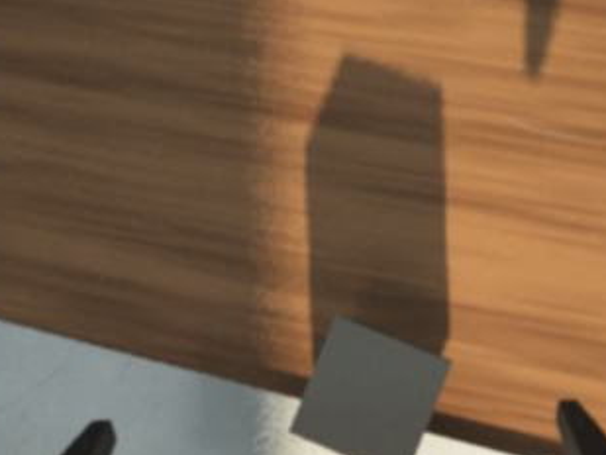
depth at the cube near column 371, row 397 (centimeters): 13.7
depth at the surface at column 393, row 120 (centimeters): 17.7
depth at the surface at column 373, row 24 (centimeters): 18.2
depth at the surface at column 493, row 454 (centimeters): 15.5
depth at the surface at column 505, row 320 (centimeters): 16.2
